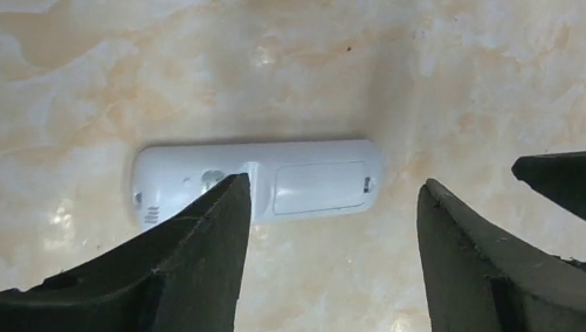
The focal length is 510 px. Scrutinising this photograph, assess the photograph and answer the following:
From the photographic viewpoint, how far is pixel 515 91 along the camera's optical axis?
1.193 feet

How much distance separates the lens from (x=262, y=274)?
0.31 meters

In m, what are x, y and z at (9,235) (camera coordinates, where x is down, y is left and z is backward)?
(0.032, 0.132, -0.248)

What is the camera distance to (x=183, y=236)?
10.1cm

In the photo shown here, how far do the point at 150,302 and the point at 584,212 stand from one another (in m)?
0.24

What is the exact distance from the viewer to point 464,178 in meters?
0.36

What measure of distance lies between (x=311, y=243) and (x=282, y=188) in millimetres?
60

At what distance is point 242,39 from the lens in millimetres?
268

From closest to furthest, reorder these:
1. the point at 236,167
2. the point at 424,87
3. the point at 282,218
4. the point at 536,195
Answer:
the point at 236,167, the point at 282,218, the point at 424,87, the point at 536,195

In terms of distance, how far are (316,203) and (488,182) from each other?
0.529 ft

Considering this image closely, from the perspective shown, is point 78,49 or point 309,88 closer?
point 78,49

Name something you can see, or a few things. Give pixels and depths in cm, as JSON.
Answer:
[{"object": "remote control", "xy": [294, 185], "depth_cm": 28.0}]

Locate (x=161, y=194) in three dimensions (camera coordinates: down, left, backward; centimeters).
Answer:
(1.3, 6.3, -25.3)

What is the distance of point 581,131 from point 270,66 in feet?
0.95

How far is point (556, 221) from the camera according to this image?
0.42m

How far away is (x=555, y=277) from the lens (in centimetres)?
7.9

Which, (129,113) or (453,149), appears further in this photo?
(453,149)

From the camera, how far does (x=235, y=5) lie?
0.857 ft
